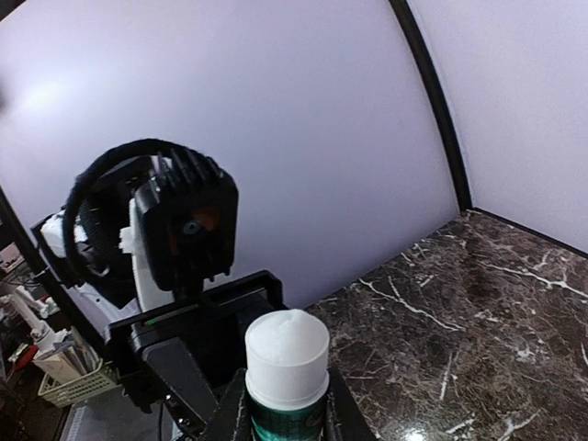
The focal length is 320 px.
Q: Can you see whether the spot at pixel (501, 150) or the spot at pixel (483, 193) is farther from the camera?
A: The spot at pixel (483, 193) lies farther out.
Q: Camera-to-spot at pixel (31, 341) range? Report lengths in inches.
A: Around 84.8 inches.
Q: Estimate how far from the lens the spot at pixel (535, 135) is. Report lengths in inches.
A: 17.7 inches or so.
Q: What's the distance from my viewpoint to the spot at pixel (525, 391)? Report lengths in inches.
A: The camera is 11.5 inches from the spot at pixel (525, 391).
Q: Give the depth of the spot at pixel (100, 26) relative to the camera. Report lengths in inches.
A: Roughly 18.6 inches.
